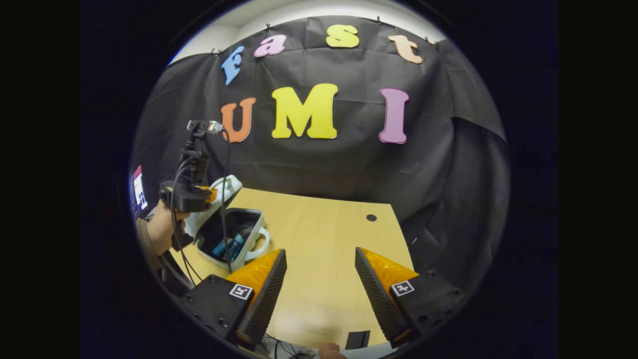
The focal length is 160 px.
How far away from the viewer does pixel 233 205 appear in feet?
2.54

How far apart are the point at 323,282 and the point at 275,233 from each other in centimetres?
30.9

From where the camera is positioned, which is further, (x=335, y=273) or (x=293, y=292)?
(x=335, y=273)

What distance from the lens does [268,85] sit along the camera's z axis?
696 mm

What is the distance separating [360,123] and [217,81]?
1121 mm

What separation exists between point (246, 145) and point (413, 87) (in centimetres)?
105.1

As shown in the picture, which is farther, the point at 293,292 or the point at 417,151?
the point at 417,151

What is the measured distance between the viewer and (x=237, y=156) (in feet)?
3.10

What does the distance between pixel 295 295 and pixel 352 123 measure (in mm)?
801

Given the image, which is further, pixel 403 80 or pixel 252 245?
pixel 403 80

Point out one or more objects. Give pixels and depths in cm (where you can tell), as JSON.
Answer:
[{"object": "white handle", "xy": [258, 245]}, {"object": "wooden table", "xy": [319, 234], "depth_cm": 60.1}, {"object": "small white suitcase", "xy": [234, 262], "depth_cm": 35.5}]

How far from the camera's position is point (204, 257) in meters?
0.42

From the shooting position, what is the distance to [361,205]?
0.82 m

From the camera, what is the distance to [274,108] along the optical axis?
74.6cm

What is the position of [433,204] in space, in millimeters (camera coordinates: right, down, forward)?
(735, 165, 804)

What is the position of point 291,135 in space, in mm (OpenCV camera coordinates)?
(-152, -275, 776)

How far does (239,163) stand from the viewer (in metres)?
0.96

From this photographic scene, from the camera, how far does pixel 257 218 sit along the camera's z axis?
0.60 meters
